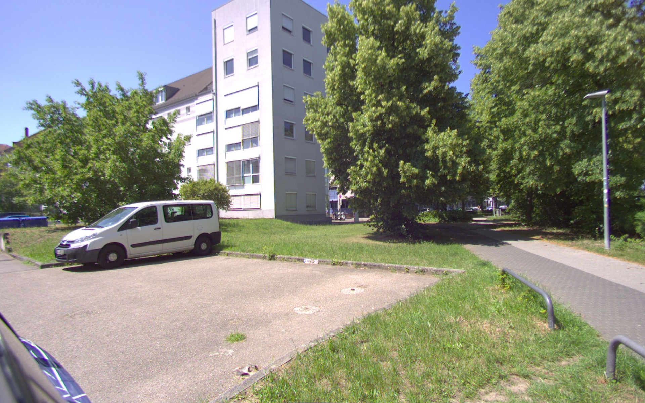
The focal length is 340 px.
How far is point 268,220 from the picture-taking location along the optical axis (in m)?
25.2

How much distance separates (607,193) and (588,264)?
5.93 meters

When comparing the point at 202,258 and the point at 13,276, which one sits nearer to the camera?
the point at 13,276

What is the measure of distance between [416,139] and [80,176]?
15902 millimetres

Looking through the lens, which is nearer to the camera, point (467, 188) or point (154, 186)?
point (467, 188)

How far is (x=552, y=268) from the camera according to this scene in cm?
729

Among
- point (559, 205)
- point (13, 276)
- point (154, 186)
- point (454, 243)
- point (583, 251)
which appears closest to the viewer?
point (13, 276)

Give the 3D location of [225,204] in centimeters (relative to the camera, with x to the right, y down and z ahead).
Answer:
(-749, 31, 2719)

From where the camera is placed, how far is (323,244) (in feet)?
42.0

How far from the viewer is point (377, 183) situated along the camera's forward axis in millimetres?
13250

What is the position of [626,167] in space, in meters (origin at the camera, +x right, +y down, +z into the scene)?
(10.40, -1.08, 11.28)

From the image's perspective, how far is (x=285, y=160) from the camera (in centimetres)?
2909

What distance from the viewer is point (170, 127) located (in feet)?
64.0

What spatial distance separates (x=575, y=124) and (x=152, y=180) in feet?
62.1

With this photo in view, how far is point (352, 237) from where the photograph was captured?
16.4m

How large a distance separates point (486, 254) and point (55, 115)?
20654 millimetres

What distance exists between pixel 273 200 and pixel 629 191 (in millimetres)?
21792

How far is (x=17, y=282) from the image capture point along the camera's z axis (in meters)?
7.55

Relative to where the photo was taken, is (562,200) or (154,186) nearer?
(154,186)

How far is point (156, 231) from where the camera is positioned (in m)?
10.5

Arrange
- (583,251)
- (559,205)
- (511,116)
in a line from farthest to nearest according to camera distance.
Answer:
(559,205), (511,116), (583,251)

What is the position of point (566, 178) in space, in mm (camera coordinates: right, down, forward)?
(9251, -798, 12467)

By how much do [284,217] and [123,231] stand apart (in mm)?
18968
